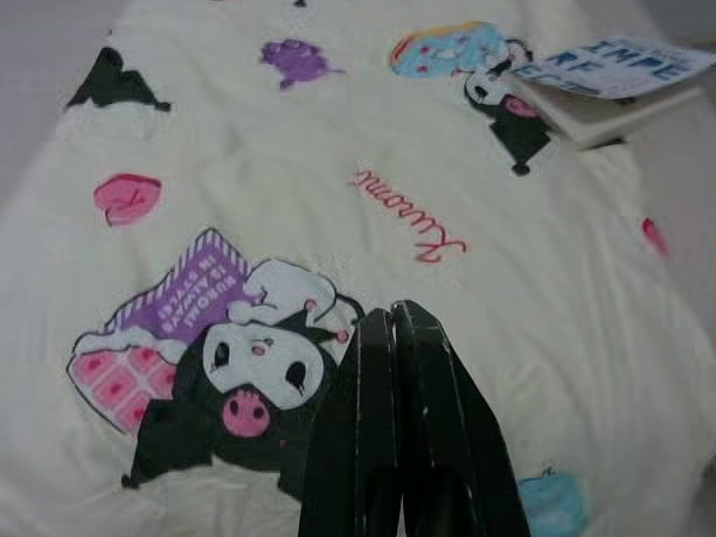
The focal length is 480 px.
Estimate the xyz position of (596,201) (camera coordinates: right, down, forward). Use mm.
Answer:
(229, -64, 459)

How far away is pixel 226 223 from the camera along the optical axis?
0.474 metres

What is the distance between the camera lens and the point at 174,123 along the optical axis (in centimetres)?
55.2

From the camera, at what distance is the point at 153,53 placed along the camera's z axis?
62.0 cm

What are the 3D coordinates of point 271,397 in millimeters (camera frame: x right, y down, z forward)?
(-70, 106, 393)

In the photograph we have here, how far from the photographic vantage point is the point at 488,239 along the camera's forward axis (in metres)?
0.443

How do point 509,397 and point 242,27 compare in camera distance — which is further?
point 242,27

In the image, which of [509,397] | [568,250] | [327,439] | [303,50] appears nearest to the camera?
[327,439]

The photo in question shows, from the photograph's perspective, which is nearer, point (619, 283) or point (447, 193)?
point (619, 283)

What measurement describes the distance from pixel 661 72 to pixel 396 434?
649mm

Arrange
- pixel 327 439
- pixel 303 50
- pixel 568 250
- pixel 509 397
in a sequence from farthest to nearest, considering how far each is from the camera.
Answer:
pixel 303 50, pixel 568 250, pixel 509 397, pixel 327 439

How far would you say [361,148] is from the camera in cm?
52.8

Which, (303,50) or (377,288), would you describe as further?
(303,50)

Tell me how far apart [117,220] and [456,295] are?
0.336 metres

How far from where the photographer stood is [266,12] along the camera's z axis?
0.684 m

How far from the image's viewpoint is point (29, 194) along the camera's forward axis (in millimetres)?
493

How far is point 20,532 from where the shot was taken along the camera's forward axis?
397mm

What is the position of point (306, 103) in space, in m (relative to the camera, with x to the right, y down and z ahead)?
(-0.060, -0.196, 0.574)

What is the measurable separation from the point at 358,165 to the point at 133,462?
1.138 feet

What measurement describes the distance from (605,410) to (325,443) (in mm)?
374

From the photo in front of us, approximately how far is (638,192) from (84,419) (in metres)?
0.564

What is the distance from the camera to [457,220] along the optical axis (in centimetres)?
45.8

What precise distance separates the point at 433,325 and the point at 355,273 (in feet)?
1.151
